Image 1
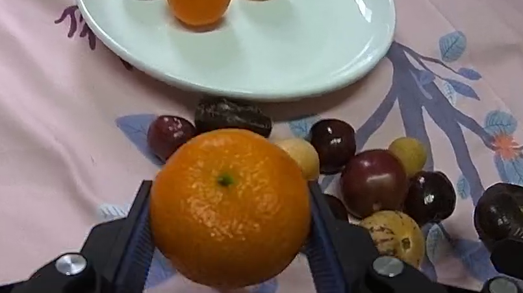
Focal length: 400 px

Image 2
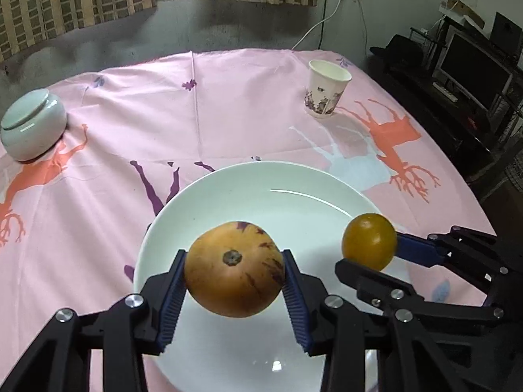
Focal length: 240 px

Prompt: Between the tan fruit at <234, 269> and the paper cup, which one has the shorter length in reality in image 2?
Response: the tan fruit

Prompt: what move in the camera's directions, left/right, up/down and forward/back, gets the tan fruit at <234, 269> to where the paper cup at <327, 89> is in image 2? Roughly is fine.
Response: 0.14 m to the right, 0.19 m up, 0.24 m forward

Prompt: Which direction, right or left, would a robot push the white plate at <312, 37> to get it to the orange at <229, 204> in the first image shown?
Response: left

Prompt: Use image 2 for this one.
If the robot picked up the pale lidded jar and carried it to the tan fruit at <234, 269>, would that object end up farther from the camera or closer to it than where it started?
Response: closer

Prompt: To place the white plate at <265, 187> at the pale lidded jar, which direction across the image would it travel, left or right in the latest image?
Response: left

